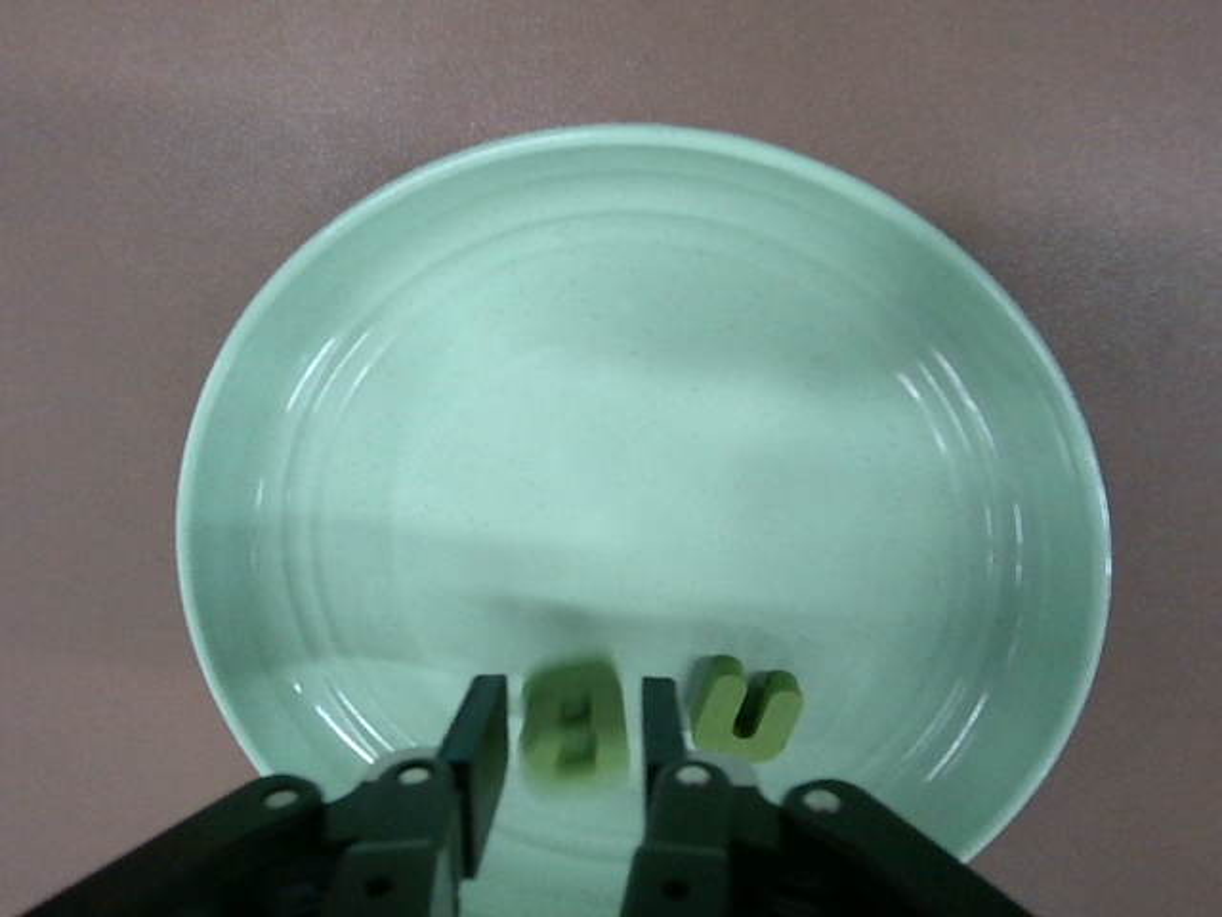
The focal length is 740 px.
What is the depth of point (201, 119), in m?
0.160
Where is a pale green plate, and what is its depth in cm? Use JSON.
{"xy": [659, 400], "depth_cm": 16.6}
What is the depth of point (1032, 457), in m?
0.147
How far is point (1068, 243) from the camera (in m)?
0.154
